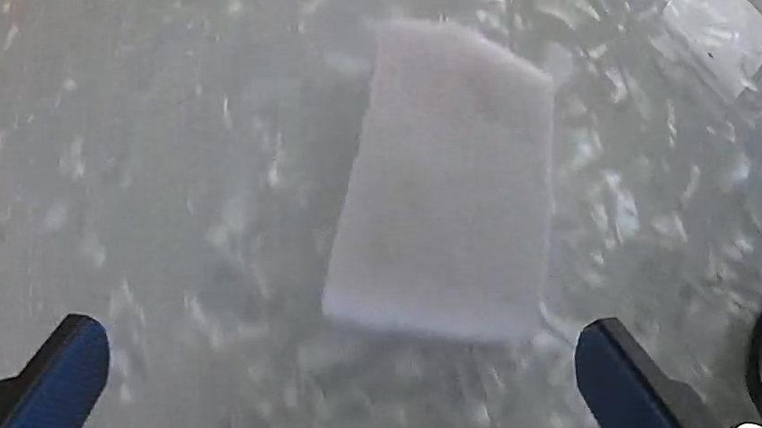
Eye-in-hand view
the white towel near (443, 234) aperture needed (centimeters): 7.2
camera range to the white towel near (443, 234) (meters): 0.184
